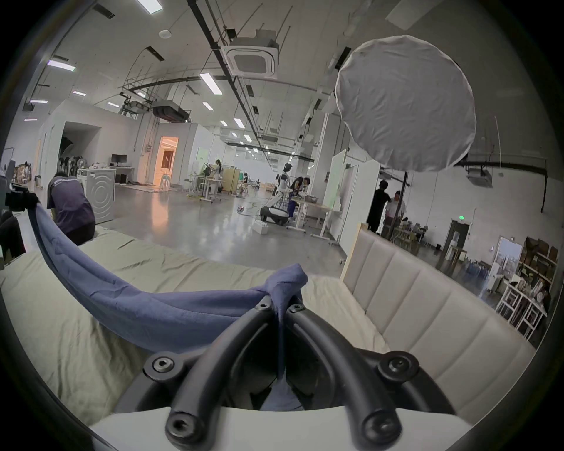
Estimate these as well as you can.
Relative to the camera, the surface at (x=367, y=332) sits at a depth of 0.53 m.
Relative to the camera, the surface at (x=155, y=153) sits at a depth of 5.35 m.
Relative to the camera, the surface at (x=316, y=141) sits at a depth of 6.44 m.
